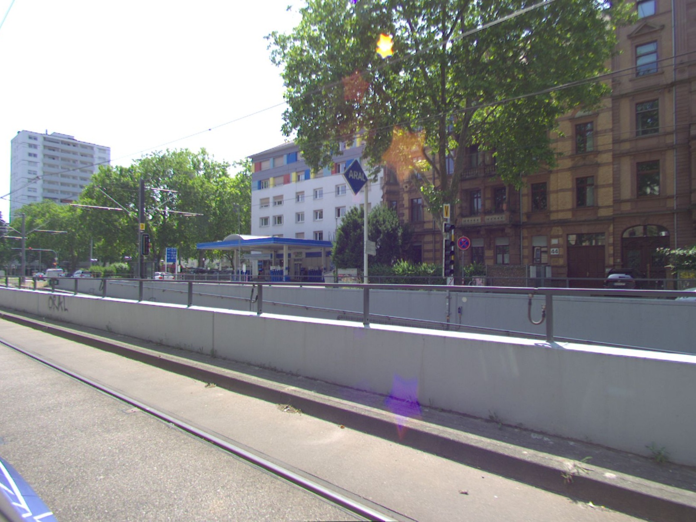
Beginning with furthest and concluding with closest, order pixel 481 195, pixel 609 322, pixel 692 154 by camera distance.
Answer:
1. pixel 481 195
2. pixel 692 154
3. pixel 609 322

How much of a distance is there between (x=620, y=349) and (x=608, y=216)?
20.7 m

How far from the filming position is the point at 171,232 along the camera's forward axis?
71381mm

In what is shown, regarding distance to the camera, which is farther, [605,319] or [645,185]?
[645,185]

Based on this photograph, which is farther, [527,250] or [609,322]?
[527,250]

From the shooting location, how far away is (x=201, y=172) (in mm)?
79805

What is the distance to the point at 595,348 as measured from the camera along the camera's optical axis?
10.2 m

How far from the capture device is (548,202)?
35.3m

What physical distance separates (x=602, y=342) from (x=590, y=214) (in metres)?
21.0

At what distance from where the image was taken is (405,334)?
1387cm

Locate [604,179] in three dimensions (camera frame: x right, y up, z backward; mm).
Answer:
(16435, 5112, -27574)

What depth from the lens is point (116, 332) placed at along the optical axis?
9.20 m

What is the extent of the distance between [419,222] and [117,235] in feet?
167

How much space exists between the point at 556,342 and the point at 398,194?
28520mm

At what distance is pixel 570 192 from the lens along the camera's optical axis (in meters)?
28.9

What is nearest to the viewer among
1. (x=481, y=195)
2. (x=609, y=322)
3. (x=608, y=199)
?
(x=609, y=322)

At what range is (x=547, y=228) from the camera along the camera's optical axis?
97.9 ft

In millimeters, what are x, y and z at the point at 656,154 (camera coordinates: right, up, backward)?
(18546, 6243, -25808)

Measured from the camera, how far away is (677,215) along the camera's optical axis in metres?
25.1

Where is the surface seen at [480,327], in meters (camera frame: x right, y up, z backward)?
(3.73, -1.83, -12.18)

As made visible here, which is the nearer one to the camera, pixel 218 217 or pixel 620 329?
pixel 620 329

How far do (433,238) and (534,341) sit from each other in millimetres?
25029

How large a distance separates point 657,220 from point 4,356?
30754 mm
